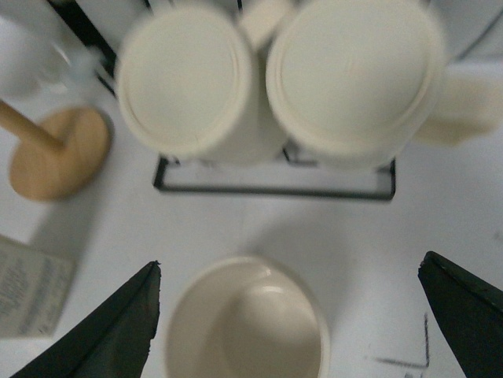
Prompt: Would moving the gripper 14 centimetres in its pointing direction leave it still before the cup at (247, 320)?
Response: no

Prompt: Would lining up on the cup at (247, 320) mean heading right?
Response: no

Prompt: I want to point straight at the cup at (247, 320). In my camera view, up or down?
Response: down

